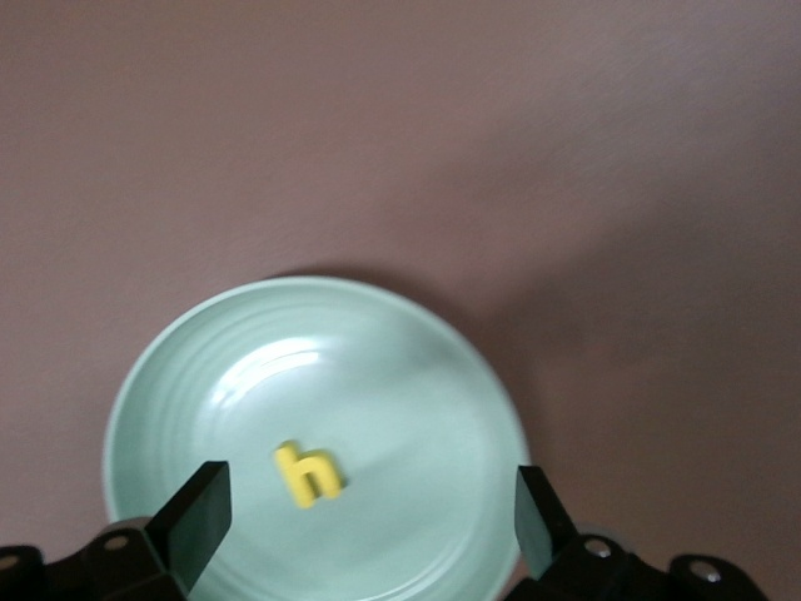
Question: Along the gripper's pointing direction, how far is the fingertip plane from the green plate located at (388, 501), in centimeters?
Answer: Roughly 7.8cm.

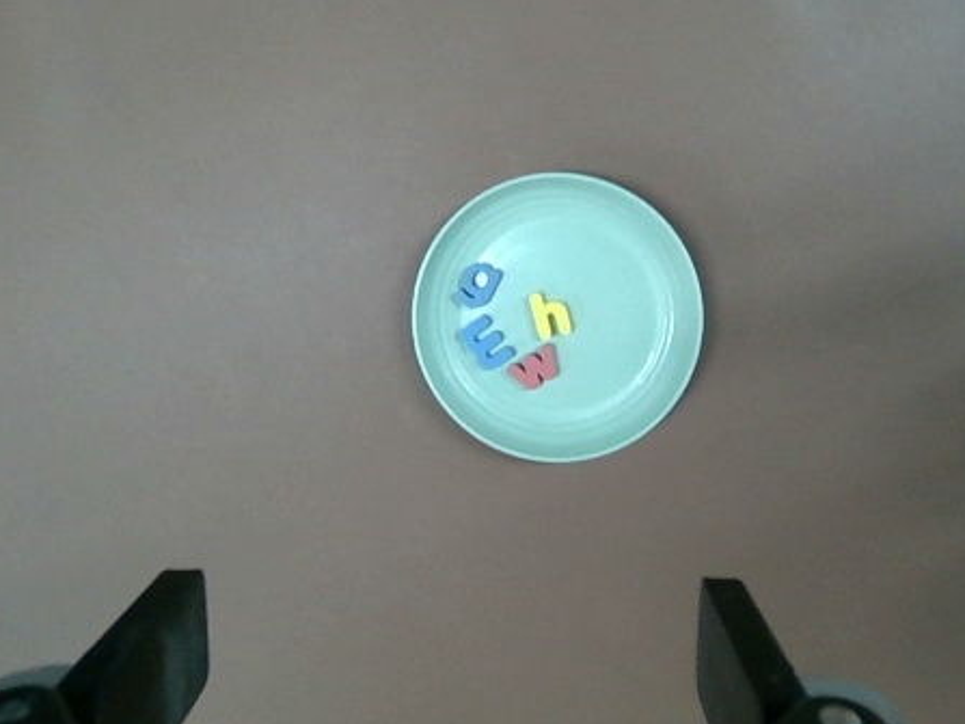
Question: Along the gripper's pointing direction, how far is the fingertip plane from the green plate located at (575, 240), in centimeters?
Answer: Roughly 43.3cm.

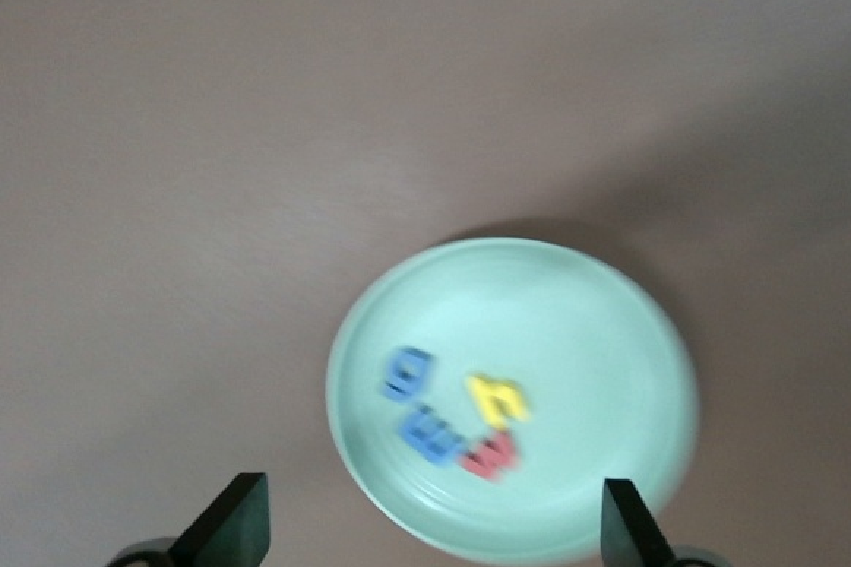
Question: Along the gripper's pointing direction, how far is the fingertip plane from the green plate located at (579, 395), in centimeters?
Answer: Roughly 16.6cm.

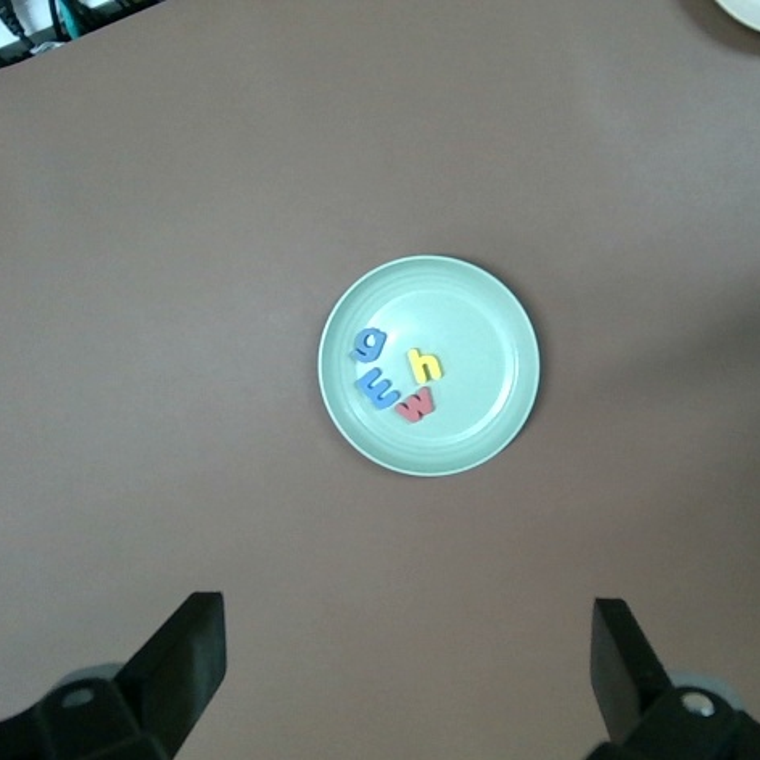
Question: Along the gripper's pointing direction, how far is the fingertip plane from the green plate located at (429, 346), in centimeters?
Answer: Roughly 42.5cm.

